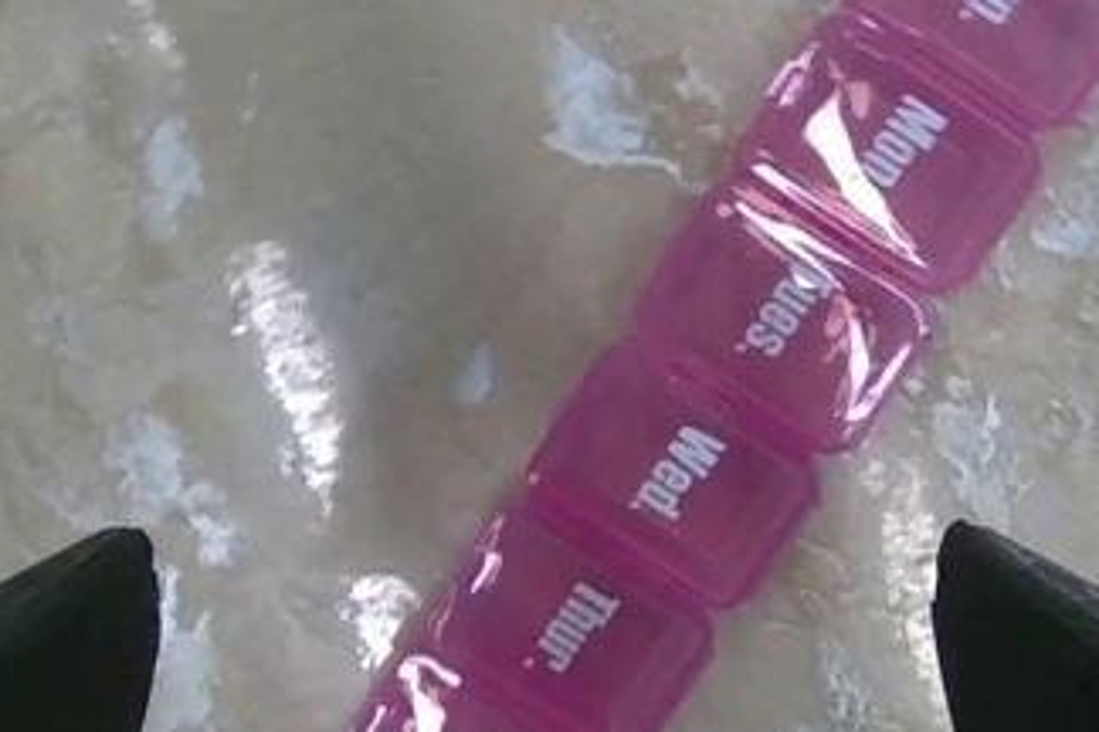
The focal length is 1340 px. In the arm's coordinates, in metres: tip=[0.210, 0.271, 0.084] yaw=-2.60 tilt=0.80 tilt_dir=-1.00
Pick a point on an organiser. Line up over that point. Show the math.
Organiser: pixel (887, 164)
Spot straight below the gripper: (556, 490)
Gap right in the image ≈ 0.047 m
Gap up in the image ≈ 0.047 m
Image right, in the arm's axes = (cos(yaw), sin(yaw)) = (cos(-2.60), sin(-2.60)) = (-0.857, -0.516)
Image up, in the arm's axes = (-sin(yaw), cos(yaw)) = (0.516, -0.857)
Move = gap right × image right + gap up × image up = 0.047 × (-0.857, -0.516) + 0.047 × (0.516, -0.857) = (-0.016, -0.065) m
Target = tip + move = (0.210, 0.271) + (-0.016, -0.065) = (0.194, 0.206) m
Length of the move = √((-0.016)² + (-0.065)²) = 0.067 m
Already lined up (within 0.02 m)? 0.067 ≥ 0.02, so no
